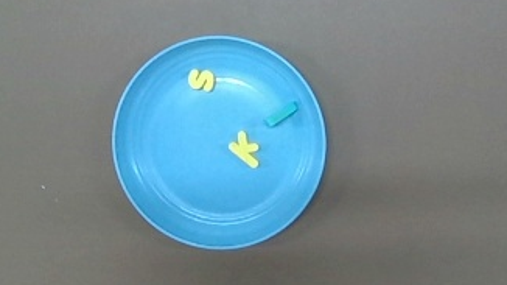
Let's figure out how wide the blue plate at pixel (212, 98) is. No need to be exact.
It's about 8 inches across.
